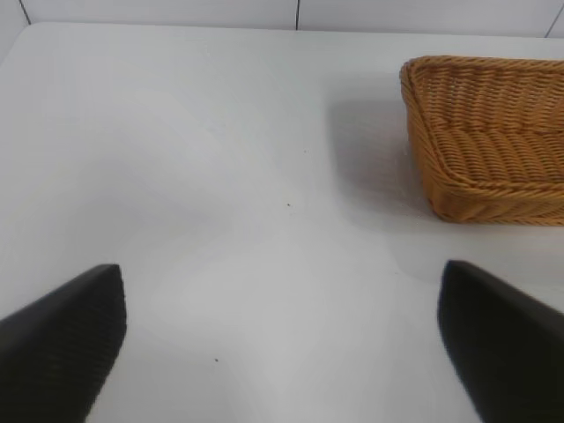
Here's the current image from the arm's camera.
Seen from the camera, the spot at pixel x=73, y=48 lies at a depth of 0.618 m.
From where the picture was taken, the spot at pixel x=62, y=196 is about 0.459 m away.
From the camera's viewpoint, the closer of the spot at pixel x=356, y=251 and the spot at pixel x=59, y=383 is the spot at pixel x=59, y=383.
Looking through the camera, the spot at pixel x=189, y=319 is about 0.382 m away.
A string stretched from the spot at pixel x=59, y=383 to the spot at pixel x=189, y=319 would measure 0.300 m.
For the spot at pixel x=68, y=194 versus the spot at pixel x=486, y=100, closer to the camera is the spot at pixel x=68, y=194.
